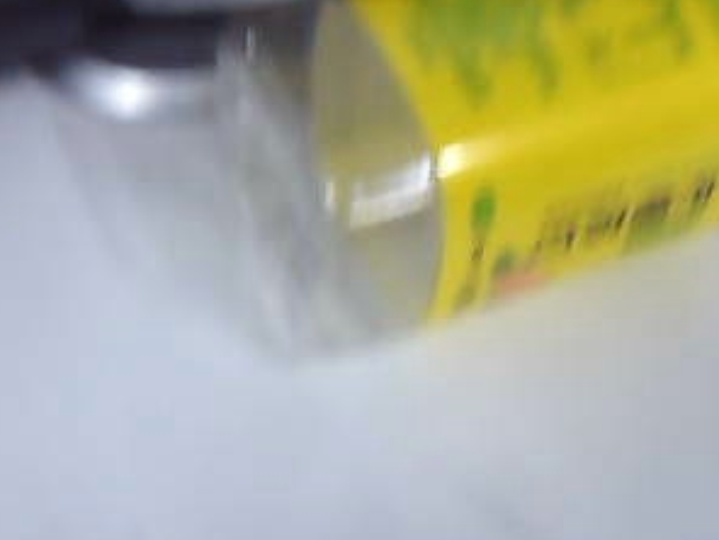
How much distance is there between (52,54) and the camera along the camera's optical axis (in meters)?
0.248

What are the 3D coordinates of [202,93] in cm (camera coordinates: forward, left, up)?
(26.0, 3.5, 3.9)

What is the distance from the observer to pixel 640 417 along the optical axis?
226mm

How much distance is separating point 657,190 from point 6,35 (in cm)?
13.5

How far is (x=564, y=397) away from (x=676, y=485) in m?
0.029

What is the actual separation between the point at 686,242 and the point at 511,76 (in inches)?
3.17

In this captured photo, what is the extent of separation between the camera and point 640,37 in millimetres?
205

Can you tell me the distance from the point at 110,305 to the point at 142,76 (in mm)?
57

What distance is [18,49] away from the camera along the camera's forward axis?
0.240 m

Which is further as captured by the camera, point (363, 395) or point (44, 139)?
point (44, 139)

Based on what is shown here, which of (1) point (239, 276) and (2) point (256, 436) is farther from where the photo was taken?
(1) point (239, 276)

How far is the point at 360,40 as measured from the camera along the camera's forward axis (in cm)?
19.8

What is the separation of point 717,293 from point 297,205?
0.106 metres

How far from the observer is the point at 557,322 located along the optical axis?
0.238 m

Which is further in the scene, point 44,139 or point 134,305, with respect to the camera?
point 44,139

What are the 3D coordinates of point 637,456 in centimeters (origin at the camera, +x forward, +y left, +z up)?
(22.1, -5.7, -3.8)

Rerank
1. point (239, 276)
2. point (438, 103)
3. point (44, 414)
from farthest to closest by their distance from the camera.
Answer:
point (239, 276) > point (44, 414) > point (438, 103)

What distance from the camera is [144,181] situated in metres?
0.249

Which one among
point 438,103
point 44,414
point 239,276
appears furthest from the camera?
point 239,276

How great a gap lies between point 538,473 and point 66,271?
4.15 inches

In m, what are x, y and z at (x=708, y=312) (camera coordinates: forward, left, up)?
(0.243, -0.078, -0.009)

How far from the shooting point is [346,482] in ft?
0.694

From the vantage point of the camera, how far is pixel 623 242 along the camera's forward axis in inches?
8.76
